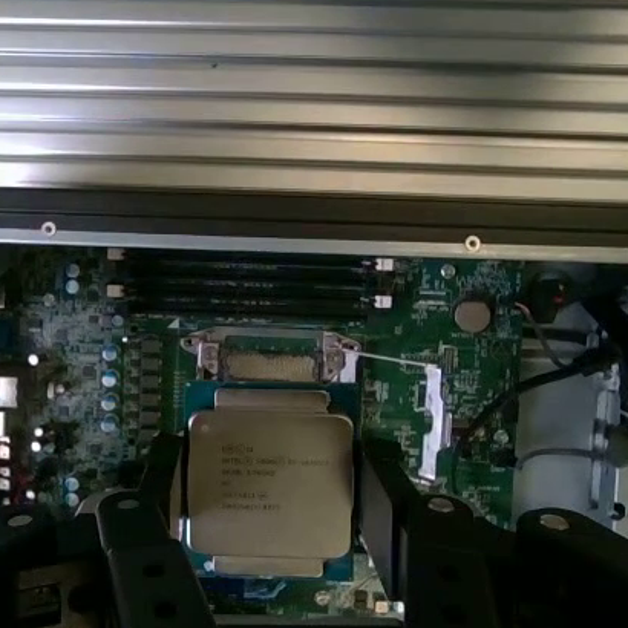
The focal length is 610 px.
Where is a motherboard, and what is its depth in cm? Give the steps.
Location: (130, 343)
Edge pixels: (8, 425), (513, 443)
Apparent size = √((513 − 8)² + (443 − 425)²) = 505 px
Actual size ≈ 29.0 cm
Distance = focal length × actual size / apparent size = 610 × 29.0 / 505 = 35.0 cm
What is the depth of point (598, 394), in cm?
35.6
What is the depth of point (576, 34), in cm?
35.6
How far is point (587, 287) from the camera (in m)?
0.352
